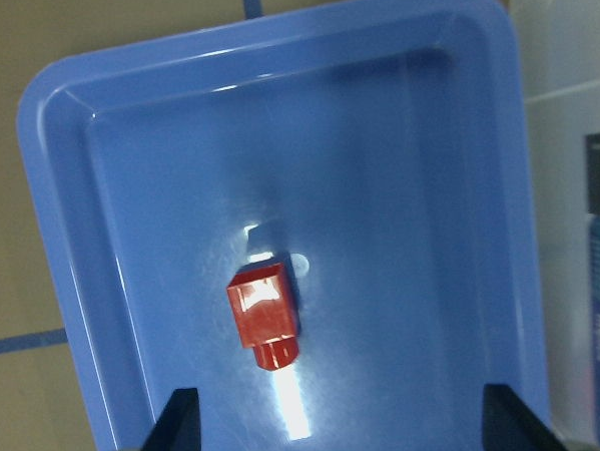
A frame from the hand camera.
**Is the surface at (x=329, y=5) nearer the camera than the surface at (x=351, y=447), or is it the reverse?**
the surface at (x=329, y=5)

**What distance is the surface at (x=514, y=287) from the camera at? [inches]**
9.9 inches

**How far into the scene is the surface at (x=424, y=318), counting from the camera? [inches]**
11.2 inches

